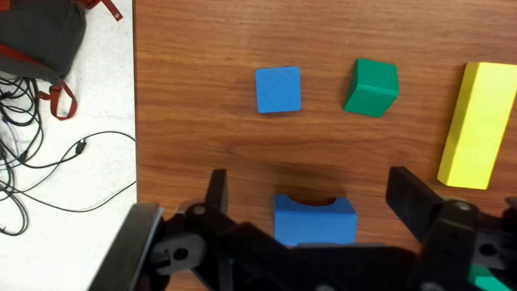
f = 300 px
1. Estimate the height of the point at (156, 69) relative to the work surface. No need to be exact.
Its height is 0 millimeters.
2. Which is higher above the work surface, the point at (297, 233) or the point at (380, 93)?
The point at (297, 233) is higher.
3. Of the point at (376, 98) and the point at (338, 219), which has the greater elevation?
The point at (338, 219) is higher.
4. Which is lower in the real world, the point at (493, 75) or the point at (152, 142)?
It's the point at (152, 142).
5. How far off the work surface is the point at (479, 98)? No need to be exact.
It's 20 millimeters up.
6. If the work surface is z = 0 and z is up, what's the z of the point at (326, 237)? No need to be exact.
It's 40 millimeters up.
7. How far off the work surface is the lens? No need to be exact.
It's 233 millimeters up.
